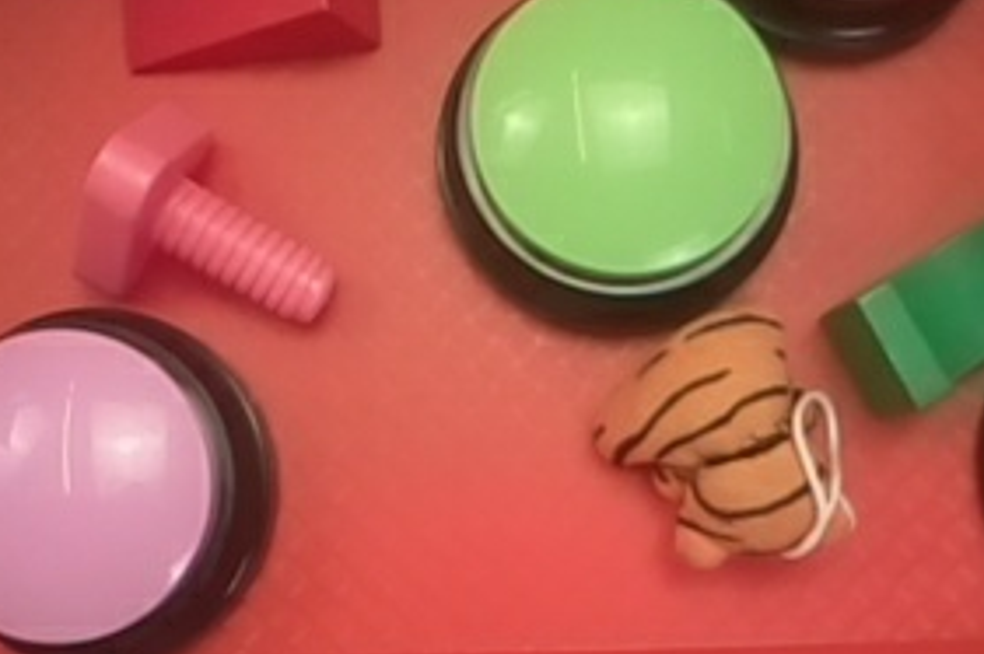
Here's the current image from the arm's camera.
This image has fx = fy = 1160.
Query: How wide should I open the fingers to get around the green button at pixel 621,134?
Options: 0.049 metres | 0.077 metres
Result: 0.077 metres
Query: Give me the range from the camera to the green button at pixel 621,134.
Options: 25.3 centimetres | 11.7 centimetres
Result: 25.3 centimetres
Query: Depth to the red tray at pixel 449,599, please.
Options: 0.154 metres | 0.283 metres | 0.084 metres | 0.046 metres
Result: 0.283 metres
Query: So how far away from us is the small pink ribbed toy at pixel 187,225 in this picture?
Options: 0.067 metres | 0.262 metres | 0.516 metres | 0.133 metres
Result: 0.262 metres
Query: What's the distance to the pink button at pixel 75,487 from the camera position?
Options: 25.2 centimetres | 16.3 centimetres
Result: 25.2 centimetres
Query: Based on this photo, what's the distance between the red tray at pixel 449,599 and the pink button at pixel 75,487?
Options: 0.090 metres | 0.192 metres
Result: 0.090 metres
